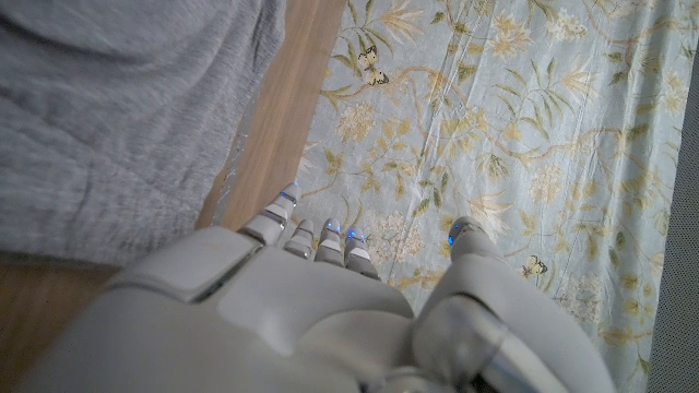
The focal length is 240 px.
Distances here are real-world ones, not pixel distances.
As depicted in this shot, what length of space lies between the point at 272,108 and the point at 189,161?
16.6 cm

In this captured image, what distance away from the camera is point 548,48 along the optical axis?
0.555 meters

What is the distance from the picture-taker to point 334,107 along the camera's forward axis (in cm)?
51.2

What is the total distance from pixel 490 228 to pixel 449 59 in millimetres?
354

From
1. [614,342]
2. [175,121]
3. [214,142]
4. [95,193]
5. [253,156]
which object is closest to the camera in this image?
[95,193]

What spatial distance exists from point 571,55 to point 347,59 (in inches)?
20.28

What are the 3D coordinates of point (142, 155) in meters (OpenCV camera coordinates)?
(-0.093, -0.020, 0.107)

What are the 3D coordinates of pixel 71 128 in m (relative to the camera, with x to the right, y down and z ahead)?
(-0.092, -0.023, 0.079)

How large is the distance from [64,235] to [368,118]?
1.588 ft

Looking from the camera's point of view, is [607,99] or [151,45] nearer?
[151,45]

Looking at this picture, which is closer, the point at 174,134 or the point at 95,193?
the point at 95,193

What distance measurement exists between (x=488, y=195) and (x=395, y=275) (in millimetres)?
255

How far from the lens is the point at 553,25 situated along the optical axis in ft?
1.835

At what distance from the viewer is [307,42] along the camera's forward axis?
1.125 ft

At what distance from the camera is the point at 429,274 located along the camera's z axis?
1.636ft

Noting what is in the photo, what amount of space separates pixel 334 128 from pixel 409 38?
25.1 cm

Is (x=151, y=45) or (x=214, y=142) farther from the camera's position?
(x=214, y=142)

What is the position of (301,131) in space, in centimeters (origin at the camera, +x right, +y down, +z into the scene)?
(-9.5, -12.4, 44.3)

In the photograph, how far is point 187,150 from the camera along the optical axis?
13.1 cm

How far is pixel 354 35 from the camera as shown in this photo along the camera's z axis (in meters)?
0.527

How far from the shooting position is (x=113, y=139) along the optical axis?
93 millimetres

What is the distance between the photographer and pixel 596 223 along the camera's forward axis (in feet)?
1.740

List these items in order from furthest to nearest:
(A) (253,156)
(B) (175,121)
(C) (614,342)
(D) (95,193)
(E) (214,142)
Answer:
1. (C) (614,342)
2. (A) (253,156)
3. (E) (214,142)
4. (B) (175,121)
5. (D) (95,193)
